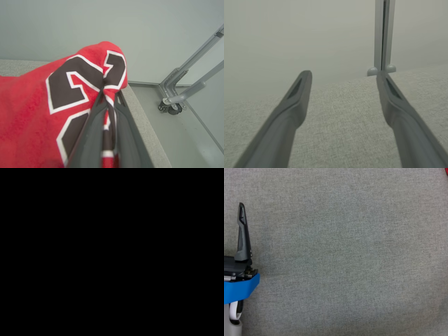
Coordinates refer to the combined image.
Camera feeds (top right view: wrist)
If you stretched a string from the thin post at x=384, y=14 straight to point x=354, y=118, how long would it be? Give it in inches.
about 17.8 inches
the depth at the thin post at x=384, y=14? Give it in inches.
about 21.0 inches
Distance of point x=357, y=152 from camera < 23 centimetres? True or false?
true
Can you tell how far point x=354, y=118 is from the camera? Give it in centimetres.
about 19.9 centimetres
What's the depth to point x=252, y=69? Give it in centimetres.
about 53.6 centimetres
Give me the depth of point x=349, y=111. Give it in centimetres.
about 21.0 centimetres
